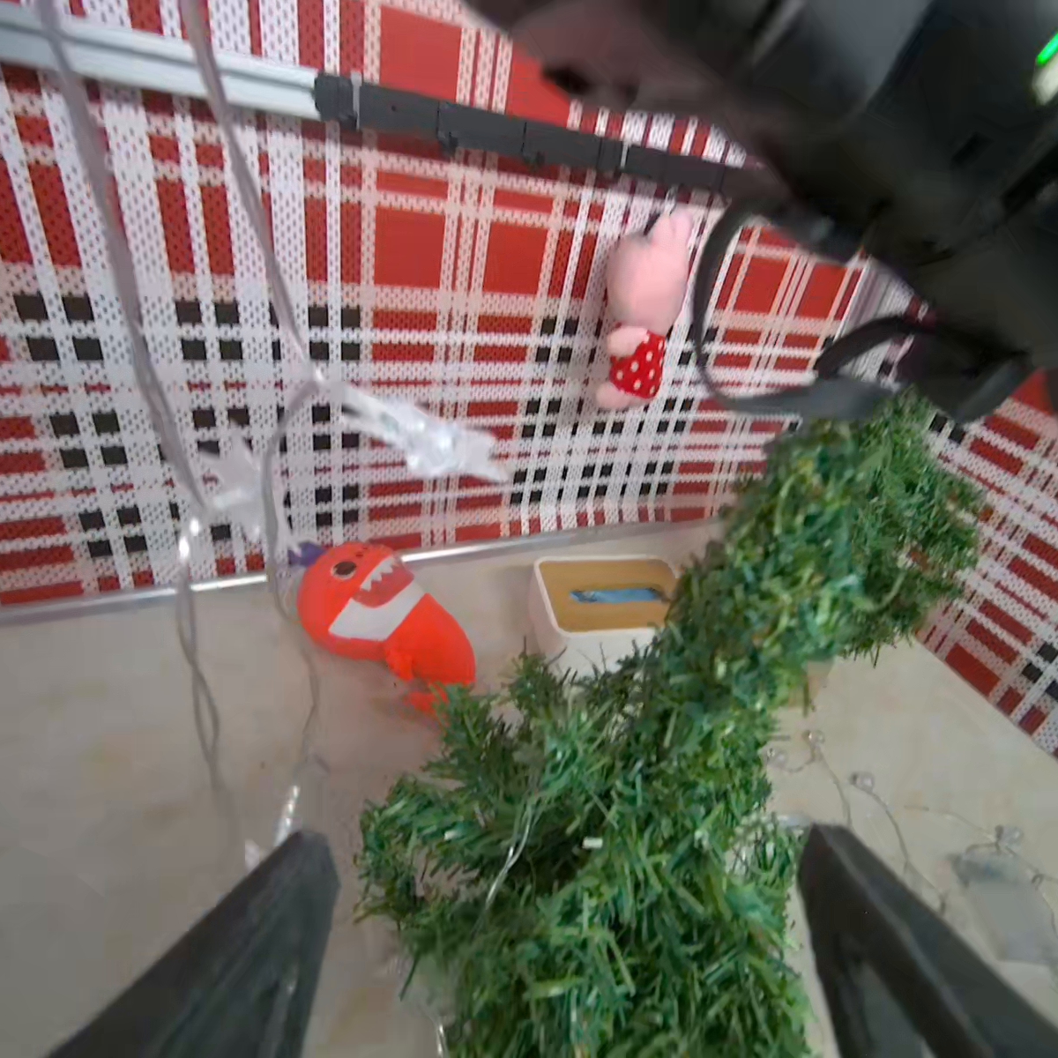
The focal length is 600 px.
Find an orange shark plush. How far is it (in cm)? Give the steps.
Location: (370, 614)
Opposite edges: (302, 578), (470, 643)
Span in pixels = sqrt((470 - 302)^2 + (643 - 578)^2) = 180 px
True span: about 16.9 cm
Distance from the camera = focal length * true span / span in pixels = 600 * 16.9 / 180 = 56.3 cm
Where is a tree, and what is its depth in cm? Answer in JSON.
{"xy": [576, 865], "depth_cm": 21.6}
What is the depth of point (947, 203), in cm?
9.6
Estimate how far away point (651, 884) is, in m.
0.212
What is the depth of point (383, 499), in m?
0.751
